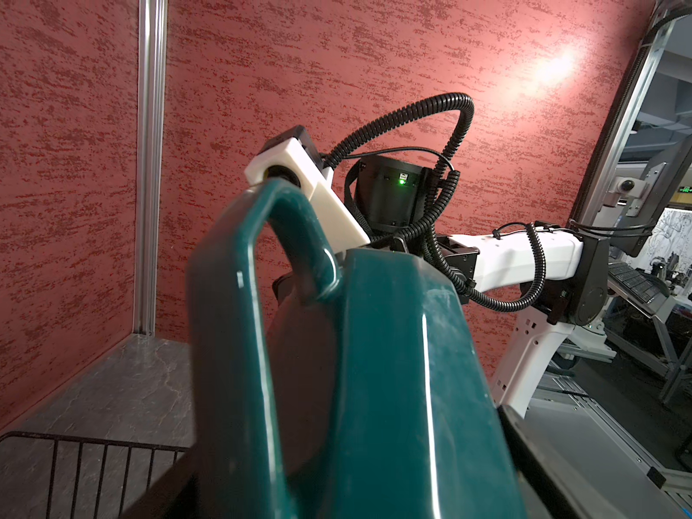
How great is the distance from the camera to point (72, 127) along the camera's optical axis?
1.641 ft

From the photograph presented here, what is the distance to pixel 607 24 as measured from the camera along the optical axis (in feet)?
1.938

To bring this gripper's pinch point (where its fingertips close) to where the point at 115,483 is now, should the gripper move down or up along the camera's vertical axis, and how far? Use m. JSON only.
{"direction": "down", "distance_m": 0.249}

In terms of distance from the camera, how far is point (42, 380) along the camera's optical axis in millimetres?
546

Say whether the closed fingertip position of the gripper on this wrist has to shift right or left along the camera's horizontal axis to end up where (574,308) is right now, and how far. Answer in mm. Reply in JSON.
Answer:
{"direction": "right", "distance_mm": 300}

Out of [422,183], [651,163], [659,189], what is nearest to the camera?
[422,183]

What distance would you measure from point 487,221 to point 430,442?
73.5cm

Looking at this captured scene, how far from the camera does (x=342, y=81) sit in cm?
63.5

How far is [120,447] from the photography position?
0.483 m

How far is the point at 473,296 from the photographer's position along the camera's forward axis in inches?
11.58

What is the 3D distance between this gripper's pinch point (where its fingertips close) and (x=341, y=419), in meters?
0.036

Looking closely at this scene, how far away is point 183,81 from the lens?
646 mm

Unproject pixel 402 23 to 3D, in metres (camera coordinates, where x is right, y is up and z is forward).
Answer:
(0.121, 0.466, 0.602)

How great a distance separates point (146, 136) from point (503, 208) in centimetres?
82.7

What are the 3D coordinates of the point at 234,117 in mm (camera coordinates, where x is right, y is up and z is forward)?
(-245, 295, 662)

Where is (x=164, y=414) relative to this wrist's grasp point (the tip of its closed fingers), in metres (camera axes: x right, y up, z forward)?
(-0.332, -0.212, 0.454)

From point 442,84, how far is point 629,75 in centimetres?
42.4

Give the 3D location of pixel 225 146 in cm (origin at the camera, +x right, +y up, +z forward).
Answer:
(-27.1, 24.0, 67.9)

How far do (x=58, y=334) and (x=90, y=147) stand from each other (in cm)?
31.8

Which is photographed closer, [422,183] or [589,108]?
[422,183]

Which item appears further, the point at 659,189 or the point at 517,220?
the point at 517,220

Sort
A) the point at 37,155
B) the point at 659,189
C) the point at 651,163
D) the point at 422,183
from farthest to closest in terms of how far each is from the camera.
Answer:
the point at 651,163, the point at 659,189, the point at 37,155, the point at 422,183

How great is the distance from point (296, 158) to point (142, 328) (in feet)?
2.685

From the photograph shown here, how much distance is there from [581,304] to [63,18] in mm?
825

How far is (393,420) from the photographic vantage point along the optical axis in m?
0.064

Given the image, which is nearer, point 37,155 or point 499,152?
point 37,155

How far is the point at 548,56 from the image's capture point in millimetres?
609
